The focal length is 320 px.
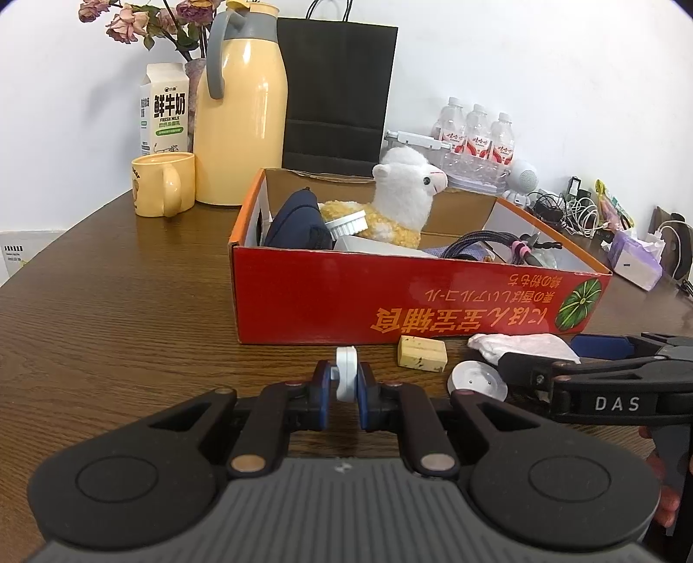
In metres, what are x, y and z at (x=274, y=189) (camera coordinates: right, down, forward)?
(-0.084, -0.119, 0.366)

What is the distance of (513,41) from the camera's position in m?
0.51

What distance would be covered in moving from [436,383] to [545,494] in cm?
15.7

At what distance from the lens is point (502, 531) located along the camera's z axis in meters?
0.04

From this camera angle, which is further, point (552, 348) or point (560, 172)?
point (560, 172)

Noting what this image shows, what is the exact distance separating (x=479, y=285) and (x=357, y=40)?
19.27 inches

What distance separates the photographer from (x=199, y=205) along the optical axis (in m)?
0.43

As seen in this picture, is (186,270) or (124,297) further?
(186,270)

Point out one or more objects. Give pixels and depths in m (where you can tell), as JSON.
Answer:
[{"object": "tissue pack", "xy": [634, 259]}, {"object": "yellow thermos", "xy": [241, 108], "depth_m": 0.365}, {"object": "yellow eraser block", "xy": [421, 353], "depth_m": 0.202}, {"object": "red cardboard box", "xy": [390, 298], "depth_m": 0.197}, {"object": "black paper bag", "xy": [338, 87], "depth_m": 0.481}, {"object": "crumpled white tissue", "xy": [519, 346]}]

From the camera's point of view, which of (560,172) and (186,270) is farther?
(560,172)

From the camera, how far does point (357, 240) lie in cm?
23.1

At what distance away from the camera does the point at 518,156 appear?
0.66 meters

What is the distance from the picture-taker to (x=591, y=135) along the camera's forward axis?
24.39 inches

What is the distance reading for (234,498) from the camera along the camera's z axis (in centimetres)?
4.7

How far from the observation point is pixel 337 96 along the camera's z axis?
1.610 ft

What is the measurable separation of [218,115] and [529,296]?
0.41 m

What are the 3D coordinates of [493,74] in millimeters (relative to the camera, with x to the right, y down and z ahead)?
(333, -486, 555)

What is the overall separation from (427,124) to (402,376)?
0.61 m
